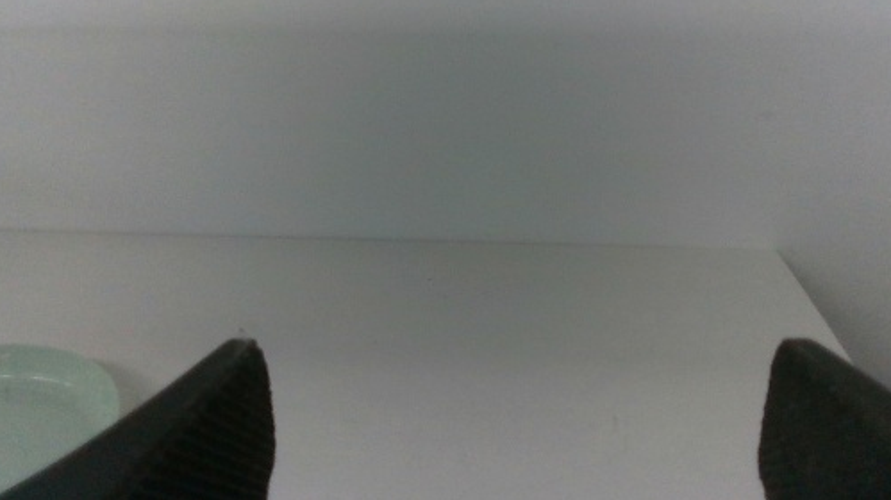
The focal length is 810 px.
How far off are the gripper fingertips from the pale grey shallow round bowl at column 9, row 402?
approx. 42.5 centimetres
